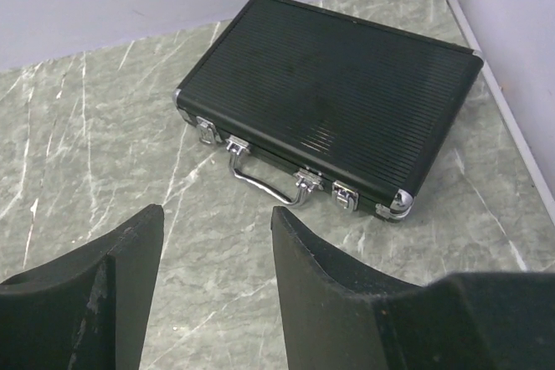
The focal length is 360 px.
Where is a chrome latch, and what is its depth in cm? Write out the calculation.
Pixel: (344, 193)
Edge pixels: (332, 189), (358, 204)
Size in pixels = √((358 - 332)² + (204 - 189)²) = 30 px
Actual size ≈ 3.0 cm
Distance from the camera = focal length · actual size / size in pixels = 360 · 3.0 / 30 = 36.0 cm
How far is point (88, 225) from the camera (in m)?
0.47
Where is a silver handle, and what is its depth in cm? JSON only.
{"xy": [238, 146], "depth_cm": 43.2}
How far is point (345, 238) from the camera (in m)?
0.39
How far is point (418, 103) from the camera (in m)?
0.37
